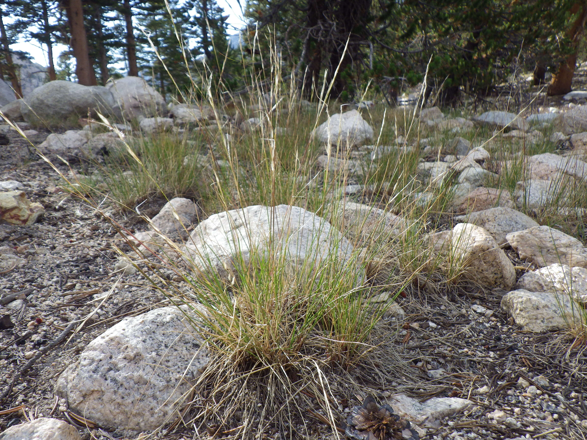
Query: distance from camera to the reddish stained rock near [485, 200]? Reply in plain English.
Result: 1.35 m.
